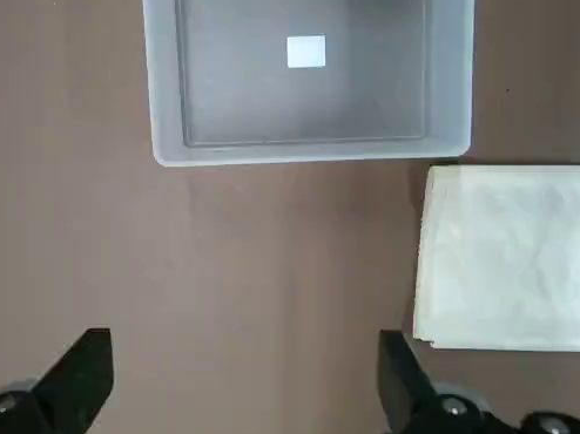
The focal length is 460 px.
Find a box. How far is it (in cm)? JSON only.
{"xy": [162, 55], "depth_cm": 49.0}
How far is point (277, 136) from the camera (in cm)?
56.5
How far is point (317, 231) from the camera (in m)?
0.581
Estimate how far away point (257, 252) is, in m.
0.585
